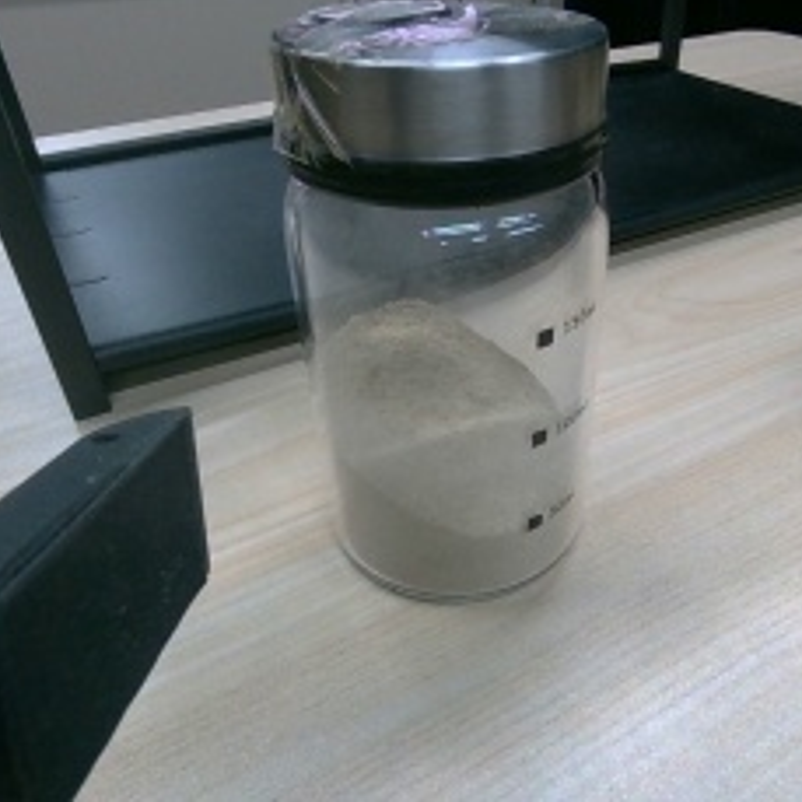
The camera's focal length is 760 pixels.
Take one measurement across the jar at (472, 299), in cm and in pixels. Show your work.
True span ~ 5.2 cm
Opposite edges: (299, 299), (597, 299)
Span in pixels = 597 - 299 = 298 px
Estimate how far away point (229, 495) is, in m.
0.19
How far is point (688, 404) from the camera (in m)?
0.22
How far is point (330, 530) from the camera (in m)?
0.18
